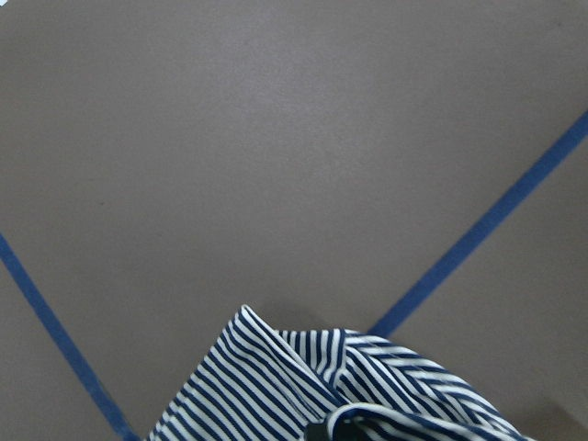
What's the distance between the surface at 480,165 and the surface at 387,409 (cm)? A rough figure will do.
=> 15
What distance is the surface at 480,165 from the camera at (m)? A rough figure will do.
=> 0.25
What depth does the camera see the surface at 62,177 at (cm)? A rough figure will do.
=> 30
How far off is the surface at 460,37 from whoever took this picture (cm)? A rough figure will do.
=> 28
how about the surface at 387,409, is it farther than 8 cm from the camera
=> Yes
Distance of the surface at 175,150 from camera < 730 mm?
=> Yes
